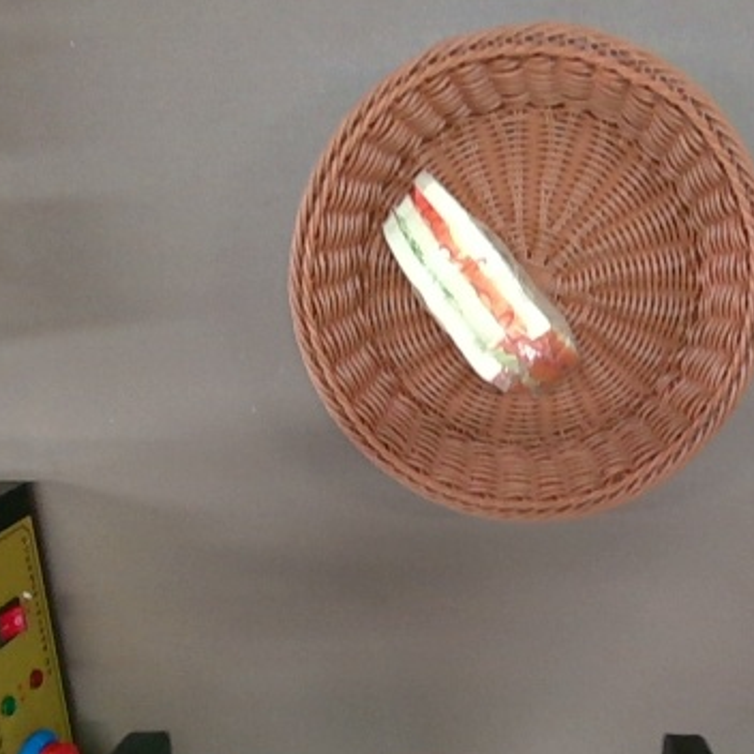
> Because of the basket @ <652, 384>, which side of the frame is the risky lane, left or right?
right
> Would tapping the basket @ <652, 384> from the right move it closer to the middle of the image?
yes
